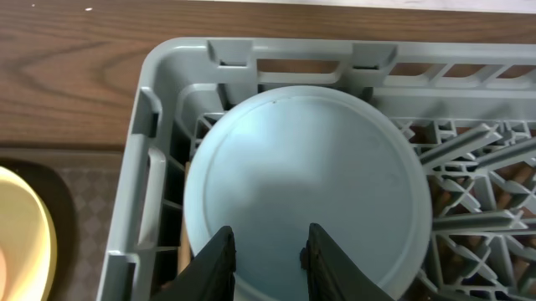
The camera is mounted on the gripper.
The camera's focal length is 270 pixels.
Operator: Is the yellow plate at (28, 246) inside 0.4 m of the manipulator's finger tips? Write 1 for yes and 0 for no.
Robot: 1
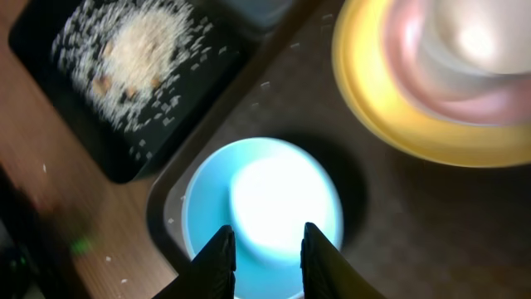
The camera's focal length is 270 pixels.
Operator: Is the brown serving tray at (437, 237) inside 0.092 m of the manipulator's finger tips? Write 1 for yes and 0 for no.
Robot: 0
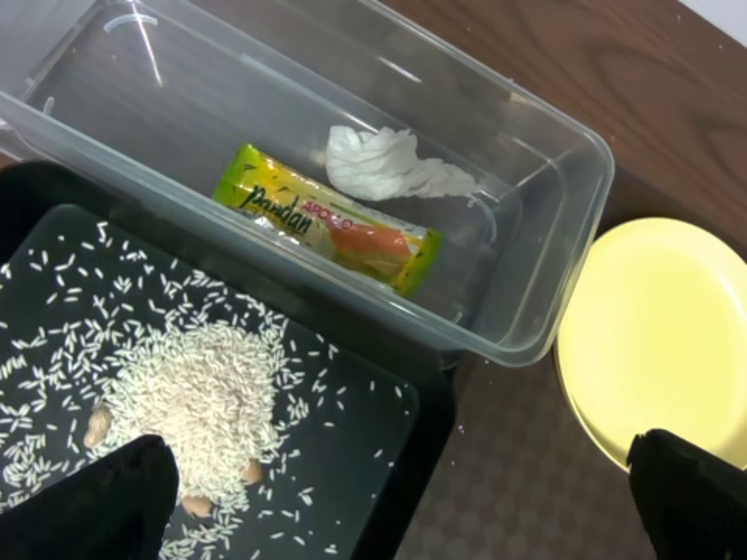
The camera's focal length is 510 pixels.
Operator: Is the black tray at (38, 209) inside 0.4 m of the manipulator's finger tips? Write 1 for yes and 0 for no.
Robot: 1
